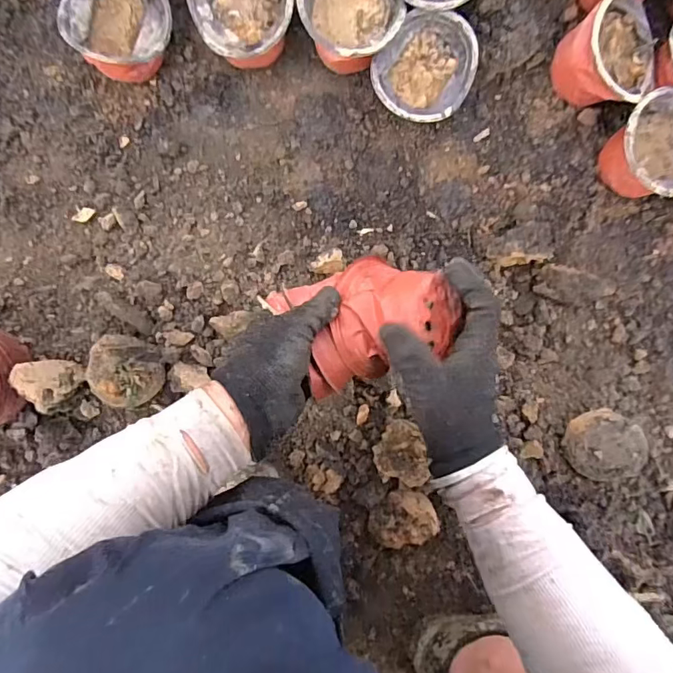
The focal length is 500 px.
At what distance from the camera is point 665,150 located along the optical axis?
0.51 meters

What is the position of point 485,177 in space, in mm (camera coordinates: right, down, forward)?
(158, -169, 538)

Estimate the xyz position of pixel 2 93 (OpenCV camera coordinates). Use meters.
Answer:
(-0.339, -0.246, 0.495)

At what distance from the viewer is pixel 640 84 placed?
0.49 meters

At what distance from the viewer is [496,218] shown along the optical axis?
545 mm

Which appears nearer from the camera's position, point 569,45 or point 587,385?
point 569,45

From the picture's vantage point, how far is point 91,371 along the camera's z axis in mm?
461

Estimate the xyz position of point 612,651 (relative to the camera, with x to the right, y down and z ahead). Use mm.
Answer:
(163, 186, 297)

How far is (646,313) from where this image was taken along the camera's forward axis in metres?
0.57

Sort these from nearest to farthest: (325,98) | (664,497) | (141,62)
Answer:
1. (141,62)
2. (325,98)
3. (664,497)

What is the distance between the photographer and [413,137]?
0.53m

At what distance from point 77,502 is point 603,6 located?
572 mm

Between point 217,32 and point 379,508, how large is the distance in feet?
1.63

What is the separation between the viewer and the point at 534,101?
53.2cm

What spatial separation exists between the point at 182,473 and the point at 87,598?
13.2 cm

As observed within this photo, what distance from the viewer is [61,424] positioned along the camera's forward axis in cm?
50.2

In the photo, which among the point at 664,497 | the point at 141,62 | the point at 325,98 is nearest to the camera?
the point at 141,62

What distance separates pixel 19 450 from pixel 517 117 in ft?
2.07

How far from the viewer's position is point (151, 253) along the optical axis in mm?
505

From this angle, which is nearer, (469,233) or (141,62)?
(141,62)

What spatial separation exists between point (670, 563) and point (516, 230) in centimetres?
42.7

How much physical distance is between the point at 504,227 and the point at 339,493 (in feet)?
1.12

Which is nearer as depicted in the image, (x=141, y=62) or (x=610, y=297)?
(x=141, y=62)
